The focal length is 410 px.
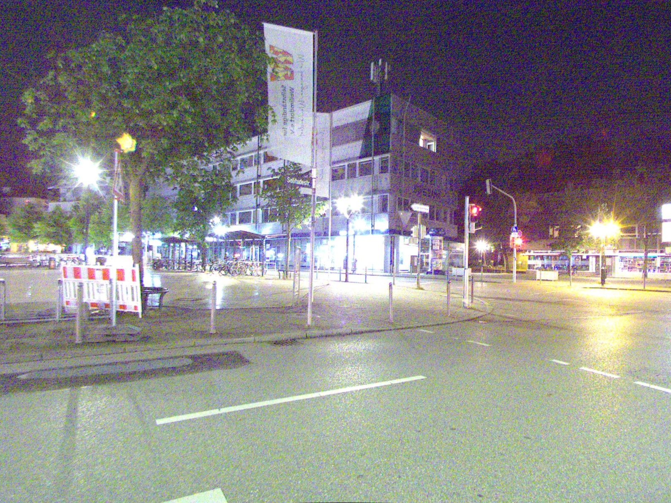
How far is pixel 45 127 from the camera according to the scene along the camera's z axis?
7831 millimetres

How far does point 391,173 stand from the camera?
38588 mm

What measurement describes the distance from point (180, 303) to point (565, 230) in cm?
4295

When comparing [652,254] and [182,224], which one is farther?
[652,254]

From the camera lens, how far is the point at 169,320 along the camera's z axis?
27.3ft

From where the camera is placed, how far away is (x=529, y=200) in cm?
5110

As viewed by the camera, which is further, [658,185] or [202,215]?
[658,185]

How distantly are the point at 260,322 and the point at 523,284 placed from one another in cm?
1890

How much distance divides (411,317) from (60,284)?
8042mm

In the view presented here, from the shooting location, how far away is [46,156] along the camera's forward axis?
28.0ft

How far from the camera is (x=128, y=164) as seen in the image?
9.57 m

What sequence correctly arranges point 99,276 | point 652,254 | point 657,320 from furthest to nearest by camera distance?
point 652,254 > point 657,320 > point 99,276

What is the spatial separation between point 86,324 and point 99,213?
177 feet

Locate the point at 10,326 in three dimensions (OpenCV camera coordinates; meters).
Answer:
(-5.66, 1.26, 7.36)

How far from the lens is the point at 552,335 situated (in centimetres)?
781

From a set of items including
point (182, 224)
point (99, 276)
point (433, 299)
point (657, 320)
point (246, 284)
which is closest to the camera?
point (99, 276)

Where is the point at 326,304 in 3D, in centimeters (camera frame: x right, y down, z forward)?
(-26, 144, 1159)

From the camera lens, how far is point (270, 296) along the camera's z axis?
13.2 meters

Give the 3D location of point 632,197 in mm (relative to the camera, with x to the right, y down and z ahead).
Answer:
(27978, -4859, 38069)

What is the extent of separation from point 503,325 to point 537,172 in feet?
231

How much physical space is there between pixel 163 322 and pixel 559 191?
53.8 m

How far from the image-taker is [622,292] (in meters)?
19.4

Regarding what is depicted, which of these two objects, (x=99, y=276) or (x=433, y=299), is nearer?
(x=99, y=276)
